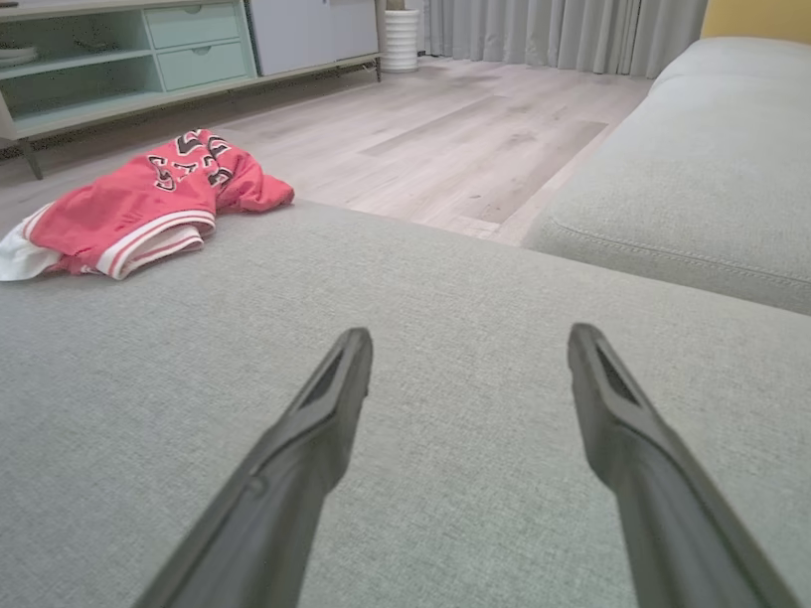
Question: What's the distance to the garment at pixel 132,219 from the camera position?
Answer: 38.5 cm

